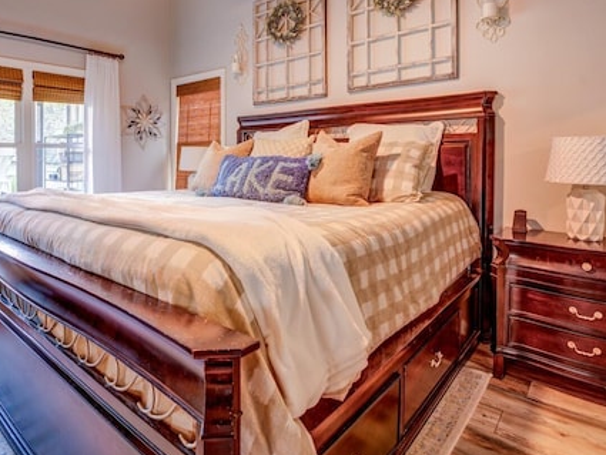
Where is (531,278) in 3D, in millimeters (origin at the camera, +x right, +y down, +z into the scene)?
(1176, 260, 2302)

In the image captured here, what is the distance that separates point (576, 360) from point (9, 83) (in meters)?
4.53

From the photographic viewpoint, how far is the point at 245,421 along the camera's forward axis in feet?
2.98

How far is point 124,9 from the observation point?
421 centimetres

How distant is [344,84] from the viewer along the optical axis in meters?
3.36

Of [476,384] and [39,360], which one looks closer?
[39,360]

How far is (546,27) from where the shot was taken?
253 centimetres

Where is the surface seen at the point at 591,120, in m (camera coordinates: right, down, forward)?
(1.60, -0.60, 2.45)

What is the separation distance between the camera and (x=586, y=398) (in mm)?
2242

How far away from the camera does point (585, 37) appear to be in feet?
7.95

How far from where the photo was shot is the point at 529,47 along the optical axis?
259cm

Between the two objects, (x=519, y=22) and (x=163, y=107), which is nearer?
(x=519, y=22)

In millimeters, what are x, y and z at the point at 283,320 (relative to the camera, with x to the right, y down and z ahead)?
(-50, 216, 1007)

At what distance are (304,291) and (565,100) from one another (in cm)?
225

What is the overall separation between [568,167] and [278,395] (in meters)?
1.99

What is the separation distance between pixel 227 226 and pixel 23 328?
40.5 inches

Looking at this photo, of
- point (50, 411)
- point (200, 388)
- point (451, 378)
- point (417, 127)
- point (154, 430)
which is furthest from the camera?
point (417, 127)

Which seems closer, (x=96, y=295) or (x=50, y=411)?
(x=96, y=295)

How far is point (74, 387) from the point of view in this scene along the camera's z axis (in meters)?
1.28

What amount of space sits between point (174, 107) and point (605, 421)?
14.8 ft

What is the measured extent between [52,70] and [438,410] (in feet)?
13.5

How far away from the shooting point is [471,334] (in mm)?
2727

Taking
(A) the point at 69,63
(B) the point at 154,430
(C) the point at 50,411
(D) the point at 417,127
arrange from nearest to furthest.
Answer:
(B) the point at 154,430 → (C) the point at 50,411 → (D) the point at 417,127 → (A) the point at 69,63
